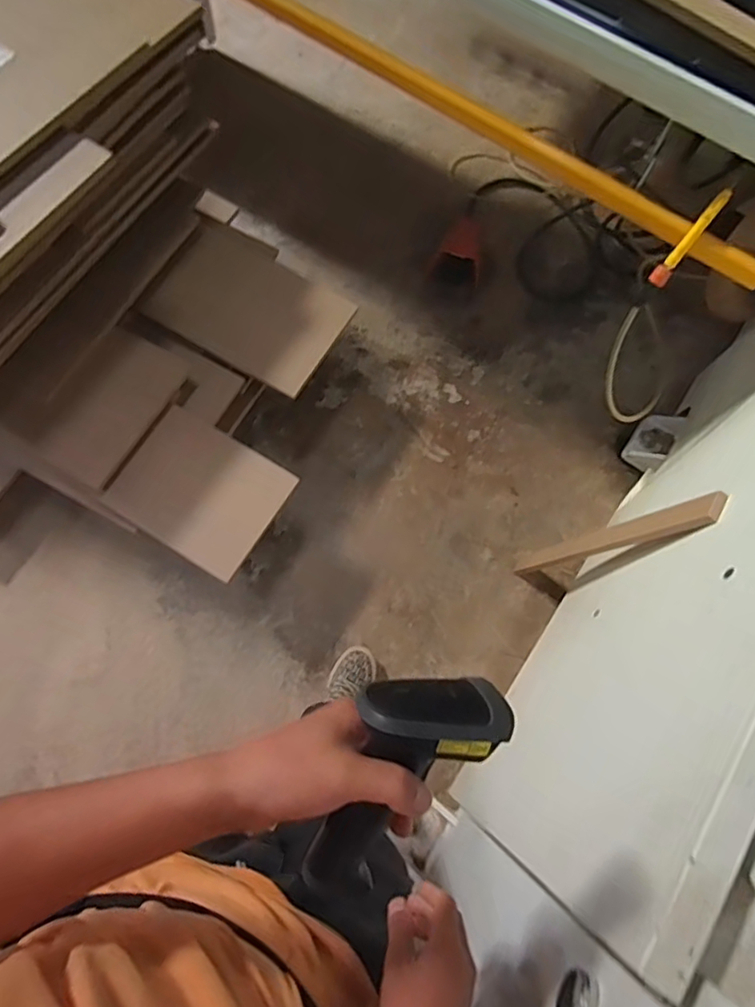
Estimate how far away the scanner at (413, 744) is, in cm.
36.9
